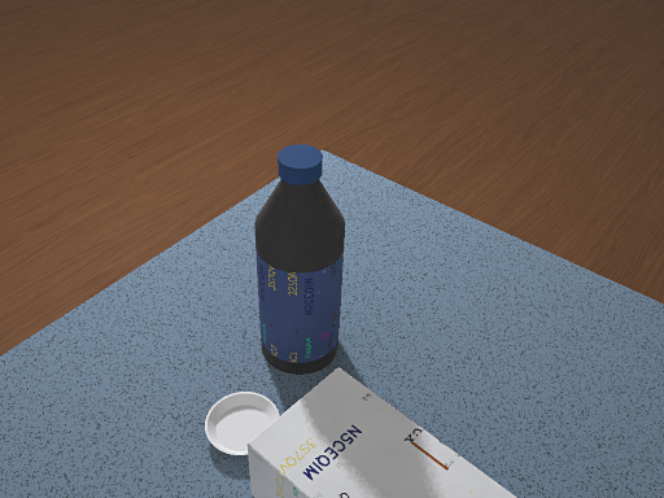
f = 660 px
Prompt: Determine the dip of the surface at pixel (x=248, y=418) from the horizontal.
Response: Roughly 0 degrees.

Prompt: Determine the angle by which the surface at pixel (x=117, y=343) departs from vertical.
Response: Roughly 90 degrees.

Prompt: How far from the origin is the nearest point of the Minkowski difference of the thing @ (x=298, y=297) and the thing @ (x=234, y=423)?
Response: Roughly 3 centimeters.

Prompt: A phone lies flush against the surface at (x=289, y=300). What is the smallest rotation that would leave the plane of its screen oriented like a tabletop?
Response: Roughly 90 degrees.

